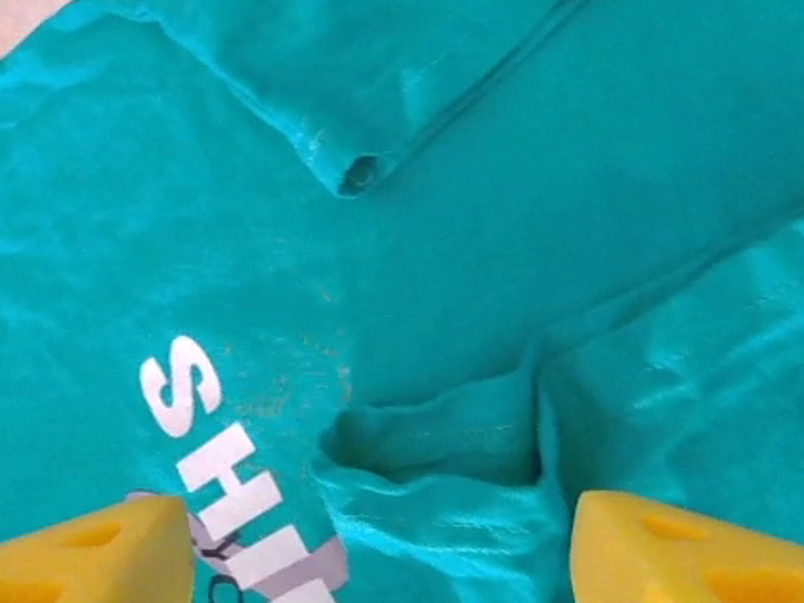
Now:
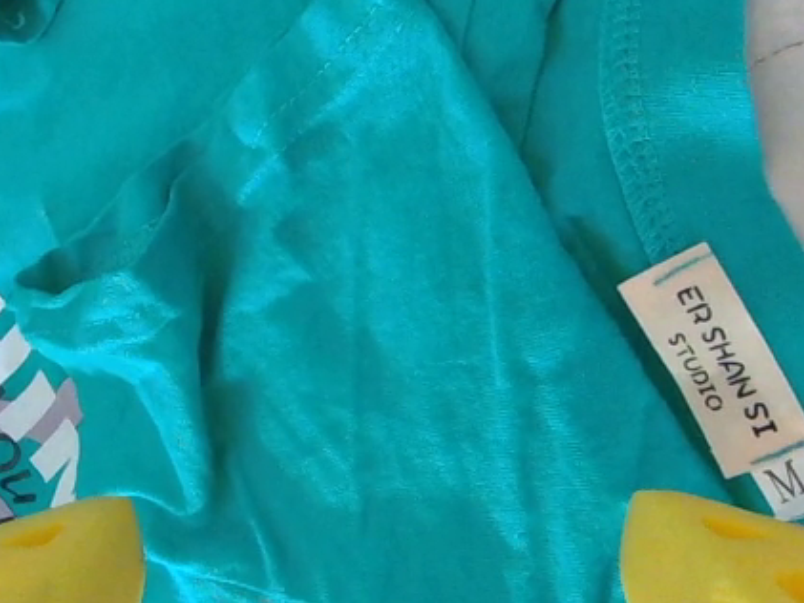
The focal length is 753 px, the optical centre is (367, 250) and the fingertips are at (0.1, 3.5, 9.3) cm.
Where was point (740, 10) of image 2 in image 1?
out of view
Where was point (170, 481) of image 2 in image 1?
out of view
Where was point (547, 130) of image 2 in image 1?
out of view
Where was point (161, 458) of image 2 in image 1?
out of view
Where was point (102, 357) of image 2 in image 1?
[442, 554]
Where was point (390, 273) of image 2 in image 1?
[802, 517]
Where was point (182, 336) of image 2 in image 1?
[553, 551]
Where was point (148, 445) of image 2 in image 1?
out of view
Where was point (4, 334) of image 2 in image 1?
[250, 479]
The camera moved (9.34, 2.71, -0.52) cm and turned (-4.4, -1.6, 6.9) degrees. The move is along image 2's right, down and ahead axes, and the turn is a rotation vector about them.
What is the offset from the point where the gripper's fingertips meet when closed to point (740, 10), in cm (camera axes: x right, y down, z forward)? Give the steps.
Same point in image 1: out of view, so can't triangulate
Estimated depth ≈ 11.9 cm
Right of the camera = (x - centre x) × depth / focal length = (740 - 367) × 11.9 / 753 = 5.9 cm
Down from the camera = (y - centre y) × depth / focal length = (10 - 250) × 11.9 / 753 = -3.8 cm
Offset = (right, down, depth) - fingertips = (5.9, -3.8, 11.9) - (0.1, 3.5, 9.3) = (5.8, -7.3, 2.6) cm
Would closing now pinch that exact spot? no
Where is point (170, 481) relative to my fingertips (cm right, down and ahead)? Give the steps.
Same point in image 1: out of view, so can't triangulate
Estimated depth ≈ 19.2 cm
Right of the camera = (x - centre x) × depth / focal length = (170 - 367) × 19.2 / 753 = -5.0 cm
Down from the camera = (y - centre y) × depth / focal length = (481 - 250) × 19.2 / 753 = 5.9 cm
Offset = (right, down, depth) - fingertips = (-5.0, 5.9, 19.2) - (0.1, 3.5, 9.3) = (-5.1, 2.4, 9.9) cm
Would closing now pinch that exact spot? no
